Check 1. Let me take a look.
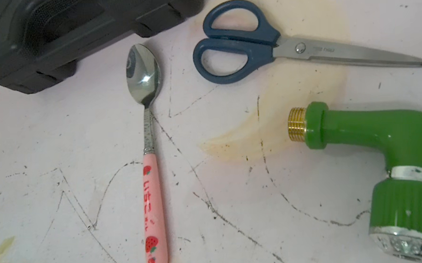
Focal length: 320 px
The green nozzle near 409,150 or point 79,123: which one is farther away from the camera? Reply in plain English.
Between the green nozzle near 409,150 and point 79,123, the more distant from the lens is point 79,123.
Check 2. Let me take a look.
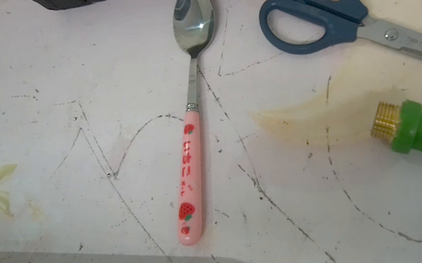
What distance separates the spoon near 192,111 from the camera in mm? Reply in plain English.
The image puts the spoon near 192,111 at a depth of 225mm.
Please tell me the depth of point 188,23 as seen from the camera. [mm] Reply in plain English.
The distance between the lens and point 188,23 is 242mm.
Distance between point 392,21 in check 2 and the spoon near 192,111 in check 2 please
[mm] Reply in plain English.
distance from point 392,21 in check 2 to the spoon near 192,111 in check 2 is roughly 145mm
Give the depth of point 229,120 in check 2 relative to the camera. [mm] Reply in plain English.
The range from the camera to point 229,120 in check 2 is 222mm.
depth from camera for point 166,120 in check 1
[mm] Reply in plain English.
Looking through the camera, point 166,120 in check 1 is about 272mm away.
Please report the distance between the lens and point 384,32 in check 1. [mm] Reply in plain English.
The camera is separated from point 384,32 in check 1 by 194mm.
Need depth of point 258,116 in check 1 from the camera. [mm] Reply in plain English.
From the look of it, point 258,116 in check 1 is 227mm from the camera.
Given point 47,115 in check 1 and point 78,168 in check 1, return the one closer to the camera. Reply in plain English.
Checking point 47,115 in check 1 against point 78,168 in check 1, the one with less depth is point 78,168 in check 1.
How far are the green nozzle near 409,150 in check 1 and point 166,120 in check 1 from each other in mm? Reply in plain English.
From the green nozzle near 409,150 in check 1 to point 166,120 in check 1 it is 184mm.
